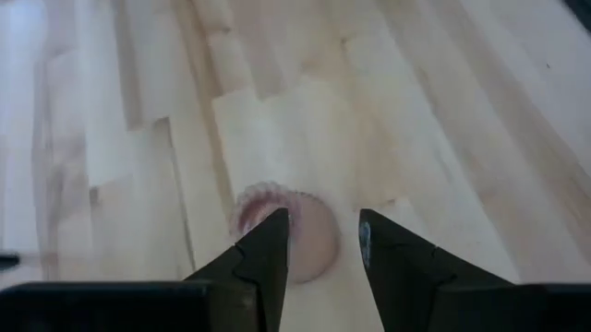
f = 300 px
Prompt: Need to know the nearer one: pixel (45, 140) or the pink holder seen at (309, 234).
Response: That's the pink holder seen at (309, 234).

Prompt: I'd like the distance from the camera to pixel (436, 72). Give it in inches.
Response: Roughly 9.9 in.

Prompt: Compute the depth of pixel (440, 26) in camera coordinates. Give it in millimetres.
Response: It's roughly 265 mm from the lens.

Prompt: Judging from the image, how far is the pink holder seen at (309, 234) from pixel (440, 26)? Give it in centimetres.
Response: About 21.7 cm, straight-line.

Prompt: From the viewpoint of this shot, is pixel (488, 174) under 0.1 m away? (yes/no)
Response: no

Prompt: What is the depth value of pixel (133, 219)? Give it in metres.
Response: Its depth is about 0.256 m.

